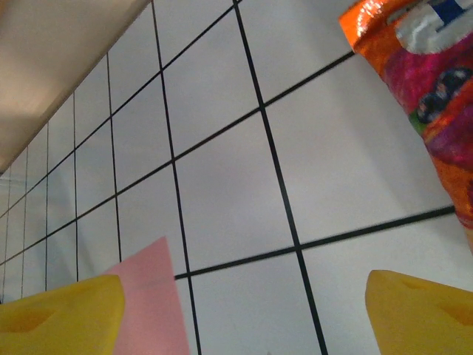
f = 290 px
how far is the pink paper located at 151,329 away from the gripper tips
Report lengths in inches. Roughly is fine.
8 inches.
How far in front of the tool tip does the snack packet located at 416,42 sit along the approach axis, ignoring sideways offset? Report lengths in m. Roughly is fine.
0.07 meters.
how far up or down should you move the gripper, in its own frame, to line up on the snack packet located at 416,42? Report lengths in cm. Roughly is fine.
7 centimeters up.
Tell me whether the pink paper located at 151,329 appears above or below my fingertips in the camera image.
Below.
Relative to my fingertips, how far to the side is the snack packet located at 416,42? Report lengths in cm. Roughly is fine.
8 centimeters to the right.
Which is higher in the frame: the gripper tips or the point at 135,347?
The gripper tips.
